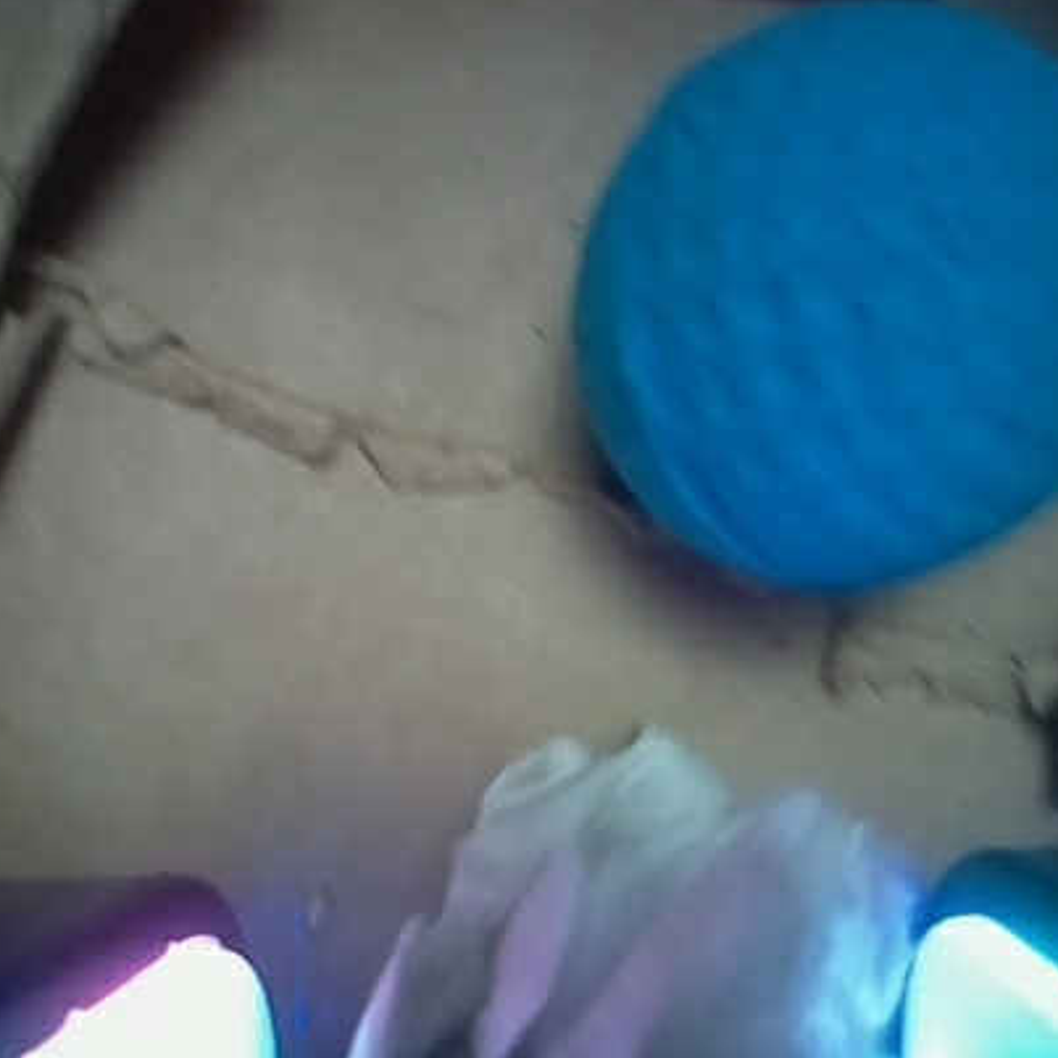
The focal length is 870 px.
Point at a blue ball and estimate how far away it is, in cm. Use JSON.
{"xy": [861, 322], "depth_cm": 4.9}
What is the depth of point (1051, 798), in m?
0.083
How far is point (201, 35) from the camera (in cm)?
7.3
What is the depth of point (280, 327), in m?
0.073
